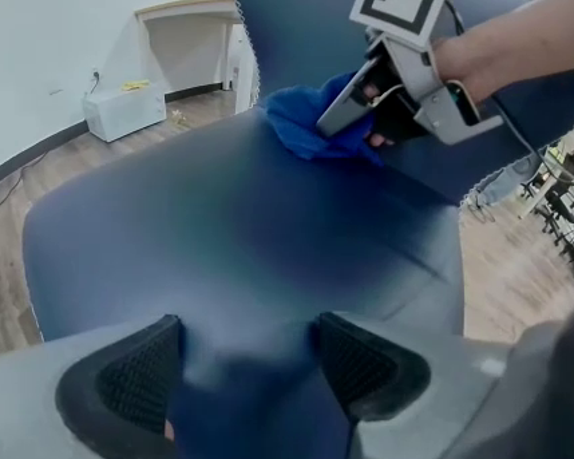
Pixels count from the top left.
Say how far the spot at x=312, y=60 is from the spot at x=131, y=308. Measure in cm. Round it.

35 centimetres

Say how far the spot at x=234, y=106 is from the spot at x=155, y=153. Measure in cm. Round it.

167 centimetres

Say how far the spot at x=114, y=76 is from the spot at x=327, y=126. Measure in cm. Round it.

161 centimetres

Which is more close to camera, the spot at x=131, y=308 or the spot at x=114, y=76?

The spot at x=131, y=308

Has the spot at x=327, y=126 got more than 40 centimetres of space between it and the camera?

No

